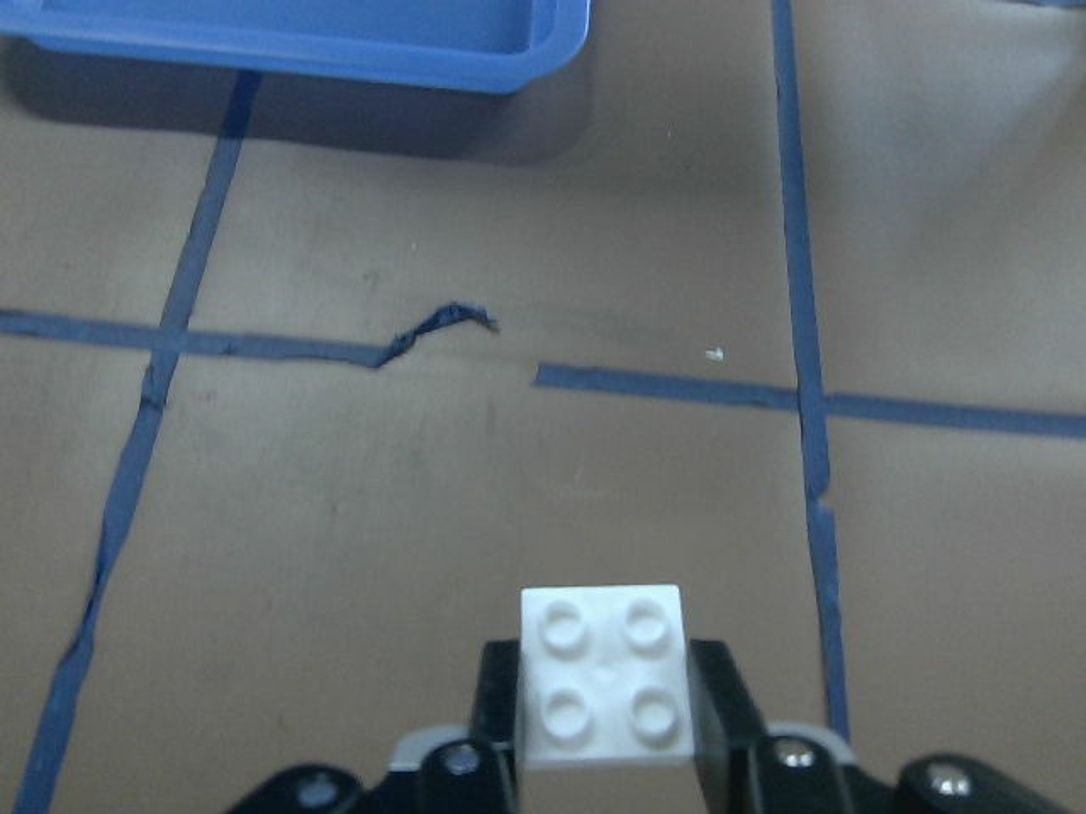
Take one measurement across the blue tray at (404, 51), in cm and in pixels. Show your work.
Real span ~ 21.2 cm
Edge pixels: (44, 46), (581, 46)
Span in pixels = 581 - 44 = 537 px
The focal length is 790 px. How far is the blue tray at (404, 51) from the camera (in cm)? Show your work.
Distance from the camera = focal length * real span / span in pixels = 790 * 21.2 / 537 = 31.2 cm
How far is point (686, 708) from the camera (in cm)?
15.0
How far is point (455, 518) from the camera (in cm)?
27.0
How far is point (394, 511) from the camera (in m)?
0.27
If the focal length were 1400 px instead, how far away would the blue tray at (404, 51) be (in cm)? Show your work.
Distance from the camera = focal length * real span / span in pixels = 1400 * 21.2 / 537 = 55.3 cm
